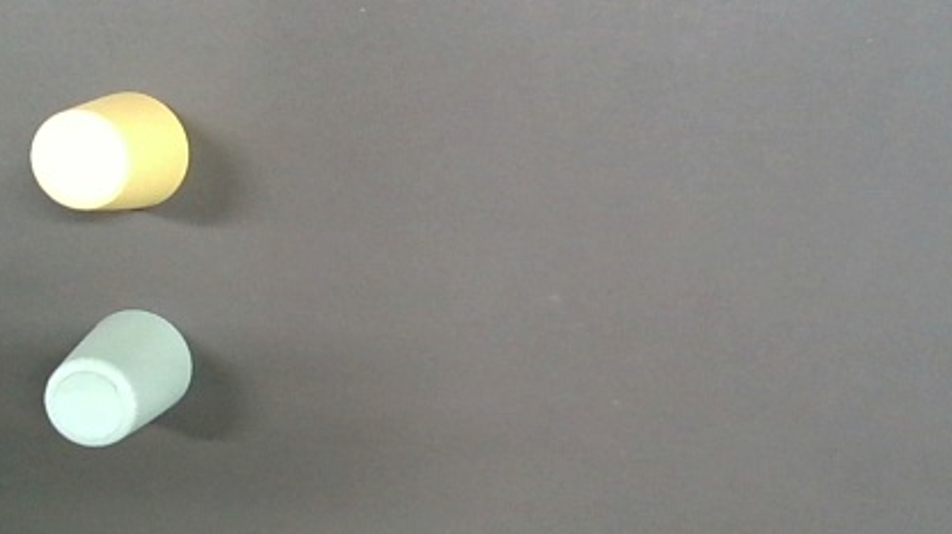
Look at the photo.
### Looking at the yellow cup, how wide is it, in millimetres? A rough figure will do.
about 63 mm

